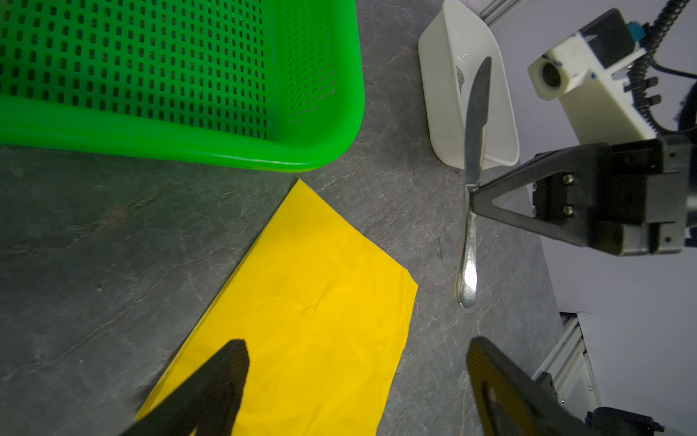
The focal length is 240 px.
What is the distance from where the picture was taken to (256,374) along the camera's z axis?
0.20 metres

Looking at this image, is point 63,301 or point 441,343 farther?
point 441,343

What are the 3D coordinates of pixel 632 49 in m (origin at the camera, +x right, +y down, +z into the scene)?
(0.186, -0.103, 0.163)

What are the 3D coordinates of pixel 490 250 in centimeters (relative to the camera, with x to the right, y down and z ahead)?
(24.0, 5.8, 42.7)

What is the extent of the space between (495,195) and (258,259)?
0.657ft

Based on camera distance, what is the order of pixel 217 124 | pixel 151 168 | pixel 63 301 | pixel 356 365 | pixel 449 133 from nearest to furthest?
1. pixel 63 301
2. pixel 151 168
3. pixel 217 124
4. pixel 356 365
5. pixel 449 133

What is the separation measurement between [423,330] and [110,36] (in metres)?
0.40

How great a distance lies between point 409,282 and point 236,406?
24.4cm

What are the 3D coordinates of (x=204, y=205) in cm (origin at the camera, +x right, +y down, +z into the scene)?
(-12.2, -0.7, 20.1)

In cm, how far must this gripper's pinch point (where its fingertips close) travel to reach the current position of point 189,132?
12.1

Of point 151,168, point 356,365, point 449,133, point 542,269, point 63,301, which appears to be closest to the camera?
point 63,301

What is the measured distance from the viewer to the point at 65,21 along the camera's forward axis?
0.557 ft

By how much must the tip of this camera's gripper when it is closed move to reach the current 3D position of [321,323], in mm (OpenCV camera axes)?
(-29, 46, 140)

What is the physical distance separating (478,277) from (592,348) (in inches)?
17.81

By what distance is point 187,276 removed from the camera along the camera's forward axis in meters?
0.19

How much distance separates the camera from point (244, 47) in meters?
0.24

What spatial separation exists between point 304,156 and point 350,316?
0.555ft

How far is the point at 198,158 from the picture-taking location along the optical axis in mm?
121

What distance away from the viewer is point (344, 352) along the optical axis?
9.49 inches

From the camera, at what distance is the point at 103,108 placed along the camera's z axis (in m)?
0.18

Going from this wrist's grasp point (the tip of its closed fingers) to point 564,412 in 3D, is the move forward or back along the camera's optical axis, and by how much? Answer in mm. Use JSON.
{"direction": "back", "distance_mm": 33}

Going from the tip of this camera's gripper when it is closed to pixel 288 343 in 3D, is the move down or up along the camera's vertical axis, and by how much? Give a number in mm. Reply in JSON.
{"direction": "down", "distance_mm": 55}

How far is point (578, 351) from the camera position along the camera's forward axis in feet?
1.81

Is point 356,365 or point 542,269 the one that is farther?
point 542,269

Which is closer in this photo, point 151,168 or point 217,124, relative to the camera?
point 151,168

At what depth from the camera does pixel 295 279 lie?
0.749ft
